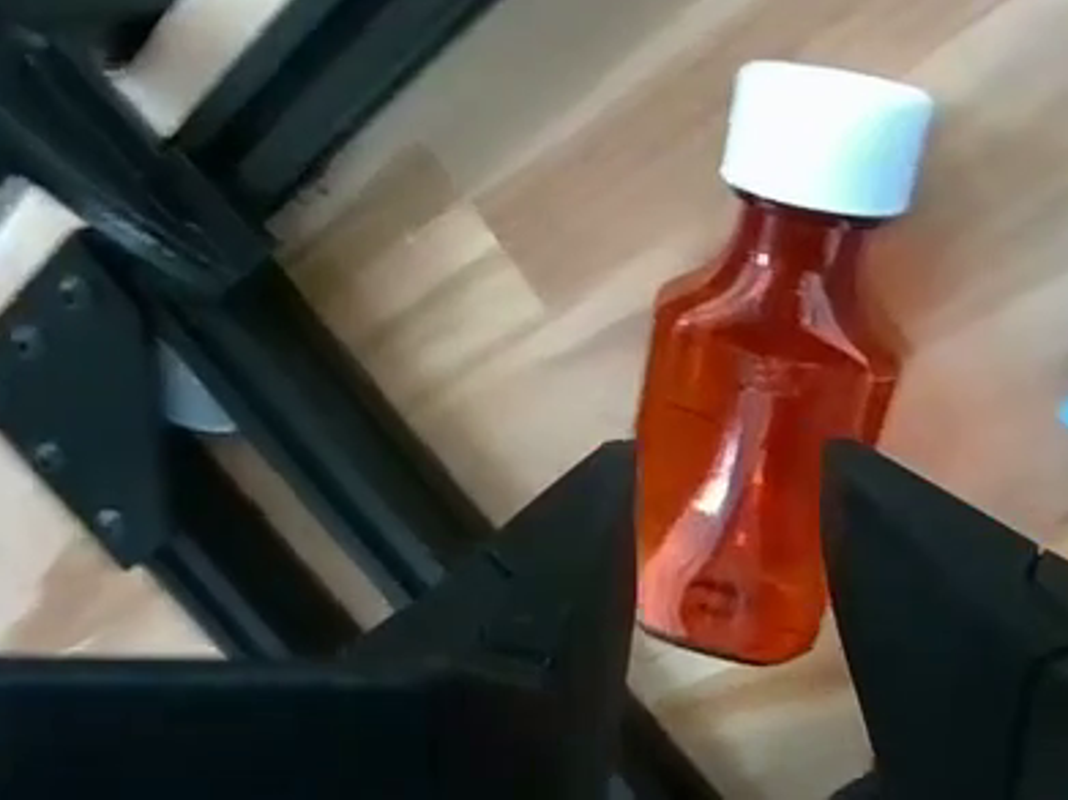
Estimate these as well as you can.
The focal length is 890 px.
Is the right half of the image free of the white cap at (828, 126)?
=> no
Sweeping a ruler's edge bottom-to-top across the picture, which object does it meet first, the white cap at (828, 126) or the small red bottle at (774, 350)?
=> the small red bottle
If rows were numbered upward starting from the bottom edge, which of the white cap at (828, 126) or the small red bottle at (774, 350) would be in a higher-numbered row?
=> the white cap
